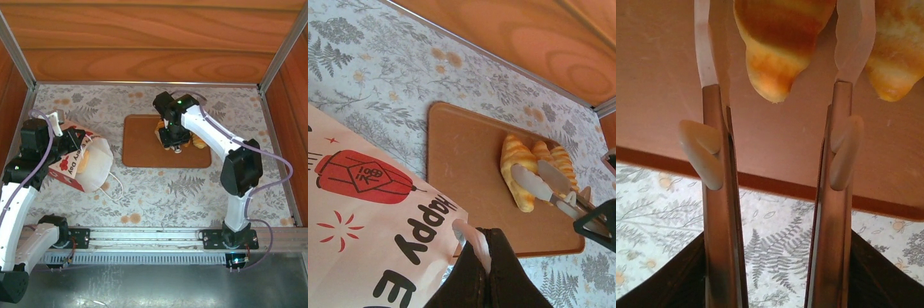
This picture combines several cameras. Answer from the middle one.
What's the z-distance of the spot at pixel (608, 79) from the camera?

approx. 78.0 cm

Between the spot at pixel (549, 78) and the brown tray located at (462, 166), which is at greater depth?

the spot at pixel (549, 78)

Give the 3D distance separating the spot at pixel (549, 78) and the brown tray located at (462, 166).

approx. 50.1 cm

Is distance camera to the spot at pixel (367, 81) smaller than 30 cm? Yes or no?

no

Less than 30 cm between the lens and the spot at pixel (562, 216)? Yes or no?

no

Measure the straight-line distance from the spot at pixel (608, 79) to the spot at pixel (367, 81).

approx. 74.1 cm

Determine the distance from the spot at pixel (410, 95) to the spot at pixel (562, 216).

approx. 40.5 cm

